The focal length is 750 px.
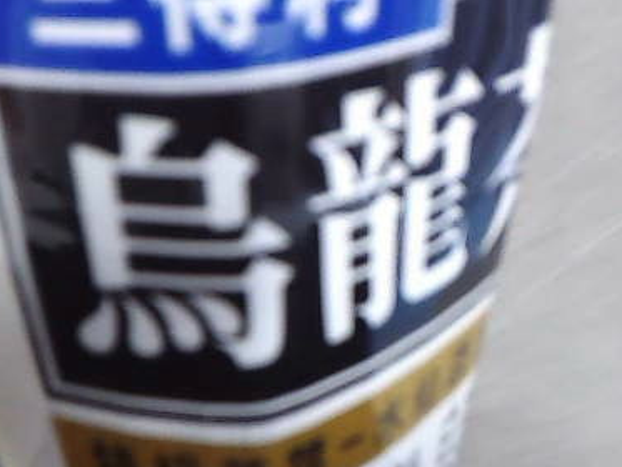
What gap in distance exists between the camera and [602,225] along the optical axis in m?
0.395

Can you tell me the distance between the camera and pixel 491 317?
13.21 inches

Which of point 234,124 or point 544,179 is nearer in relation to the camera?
point 234,124

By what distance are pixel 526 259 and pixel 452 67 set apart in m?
0.330

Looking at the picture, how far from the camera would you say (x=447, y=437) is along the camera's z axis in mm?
72

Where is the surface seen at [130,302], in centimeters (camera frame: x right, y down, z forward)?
(-1.2, 0.4, 4.8)

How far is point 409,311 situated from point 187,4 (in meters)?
0.027

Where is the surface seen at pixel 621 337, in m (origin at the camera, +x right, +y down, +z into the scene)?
(0.138, 0.047, 0.347)

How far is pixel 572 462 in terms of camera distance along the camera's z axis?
296 millimetres

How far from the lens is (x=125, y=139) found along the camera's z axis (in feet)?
0.142

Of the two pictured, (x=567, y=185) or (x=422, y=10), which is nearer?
(x=422, y=10)

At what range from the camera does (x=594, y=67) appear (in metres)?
0.496

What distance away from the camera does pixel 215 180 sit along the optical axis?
45 millimetres

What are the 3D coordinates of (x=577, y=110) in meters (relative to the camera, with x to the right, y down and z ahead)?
(0.154, -0.070, 0.460)

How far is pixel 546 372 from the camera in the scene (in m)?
0.323

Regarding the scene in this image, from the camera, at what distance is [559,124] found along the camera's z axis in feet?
1.465

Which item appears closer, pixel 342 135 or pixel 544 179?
pixel 342 135
